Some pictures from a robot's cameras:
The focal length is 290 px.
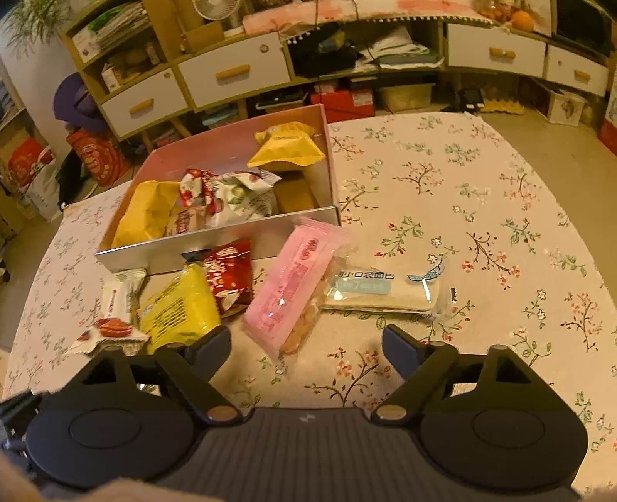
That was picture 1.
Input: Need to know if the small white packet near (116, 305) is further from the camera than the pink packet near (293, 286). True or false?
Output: True.
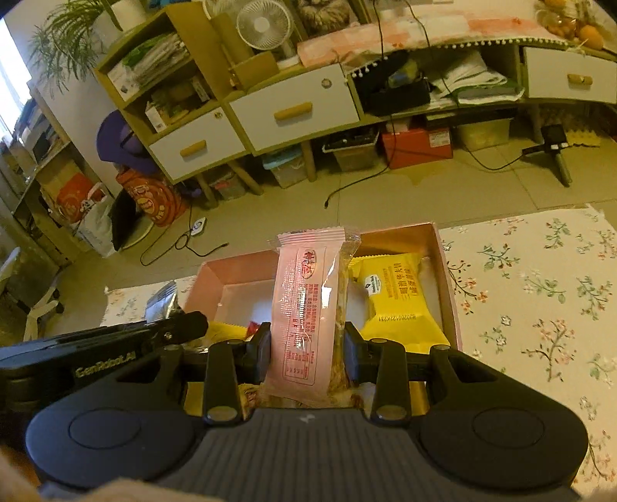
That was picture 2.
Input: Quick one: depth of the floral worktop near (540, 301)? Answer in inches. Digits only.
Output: 7.3
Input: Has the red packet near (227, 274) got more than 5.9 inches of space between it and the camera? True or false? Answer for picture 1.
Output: True.
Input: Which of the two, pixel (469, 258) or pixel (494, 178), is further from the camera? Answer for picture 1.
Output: pixel (494, 178)
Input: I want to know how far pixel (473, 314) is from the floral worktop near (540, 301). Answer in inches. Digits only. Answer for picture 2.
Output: 2.7
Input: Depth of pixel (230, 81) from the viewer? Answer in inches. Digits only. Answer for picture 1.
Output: 32.7
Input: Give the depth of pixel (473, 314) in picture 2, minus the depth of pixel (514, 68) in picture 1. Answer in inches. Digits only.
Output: -18.2
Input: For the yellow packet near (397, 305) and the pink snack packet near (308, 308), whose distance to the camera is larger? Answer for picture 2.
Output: yellow packet
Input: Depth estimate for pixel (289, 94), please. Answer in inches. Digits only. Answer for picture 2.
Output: 29.1
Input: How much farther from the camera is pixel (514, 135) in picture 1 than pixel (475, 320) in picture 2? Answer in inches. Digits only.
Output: 22.5
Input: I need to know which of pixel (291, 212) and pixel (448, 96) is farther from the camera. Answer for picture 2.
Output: pixel (291, 212)
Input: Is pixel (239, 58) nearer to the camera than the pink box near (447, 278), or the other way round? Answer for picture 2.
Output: pink box near (447, 278)
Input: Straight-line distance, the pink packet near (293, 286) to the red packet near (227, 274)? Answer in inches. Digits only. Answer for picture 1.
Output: 2.5
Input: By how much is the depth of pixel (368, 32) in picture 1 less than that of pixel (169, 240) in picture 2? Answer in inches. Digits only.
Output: 17.3
